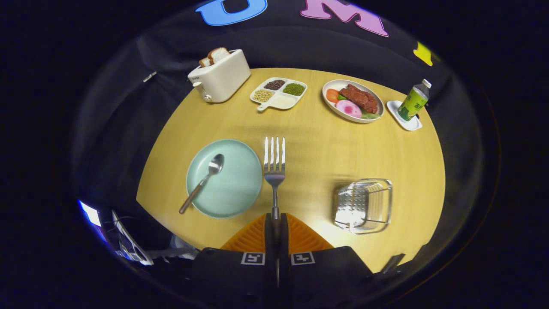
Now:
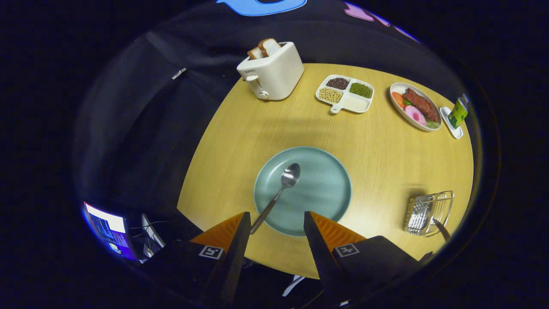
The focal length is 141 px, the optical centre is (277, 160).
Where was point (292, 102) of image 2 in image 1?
[231, 103]
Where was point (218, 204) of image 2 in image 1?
[165, 192]
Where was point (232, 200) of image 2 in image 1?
[175, 188]
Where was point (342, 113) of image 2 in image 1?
[269, 110]
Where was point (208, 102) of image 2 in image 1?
[171, 104]
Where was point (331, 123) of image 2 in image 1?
[258, 120]
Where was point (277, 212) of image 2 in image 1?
[203, 196]
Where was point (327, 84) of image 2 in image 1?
[265, 86]
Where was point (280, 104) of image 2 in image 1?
[221, 105]
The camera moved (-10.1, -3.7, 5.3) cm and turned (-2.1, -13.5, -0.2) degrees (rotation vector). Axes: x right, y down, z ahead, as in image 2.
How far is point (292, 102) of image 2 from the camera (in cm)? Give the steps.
Same point in image 1: (231, 103)
Lens distortion: too large to triangulate
Depth ~ 39.7 cm
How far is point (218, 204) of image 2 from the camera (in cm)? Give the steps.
Same point in image 1: (165, 192)
Lens distortion: too large to triangulate
Depth ~ 35.1 cm
